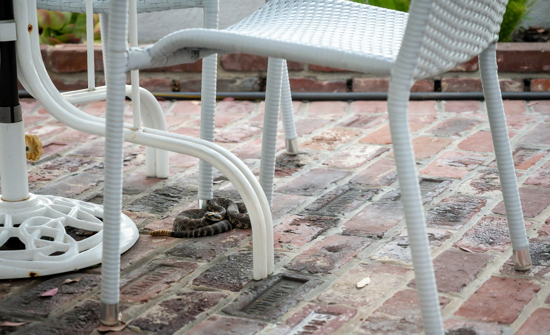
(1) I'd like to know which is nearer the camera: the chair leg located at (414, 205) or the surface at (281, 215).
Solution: The chair leg located at (414, 205).
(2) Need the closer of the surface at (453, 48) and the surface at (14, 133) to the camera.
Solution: The surface at (453, 48).
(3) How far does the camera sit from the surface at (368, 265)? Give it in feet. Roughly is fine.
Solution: 6 ft.
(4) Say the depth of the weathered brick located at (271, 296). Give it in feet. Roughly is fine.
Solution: 6 ft.
